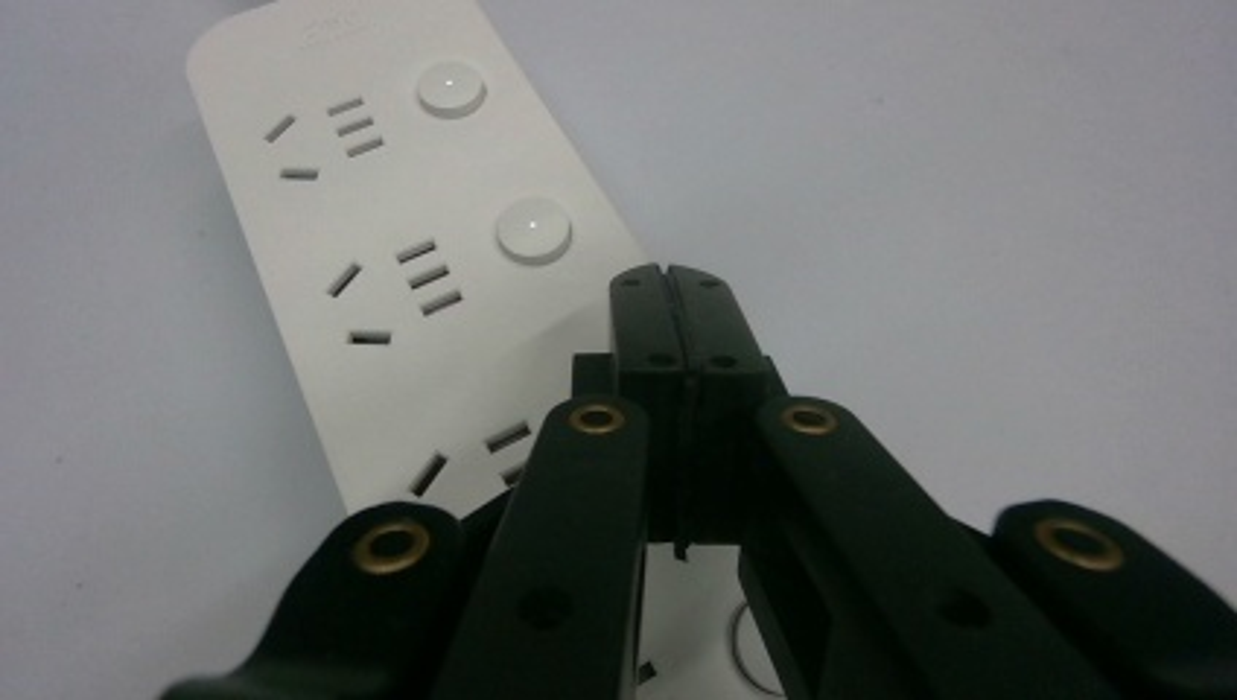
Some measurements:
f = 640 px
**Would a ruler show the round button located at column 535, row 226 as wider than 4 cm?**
no

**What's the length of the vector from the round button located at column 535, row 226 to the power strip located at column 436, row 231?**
My estimate is 2.0 cm.

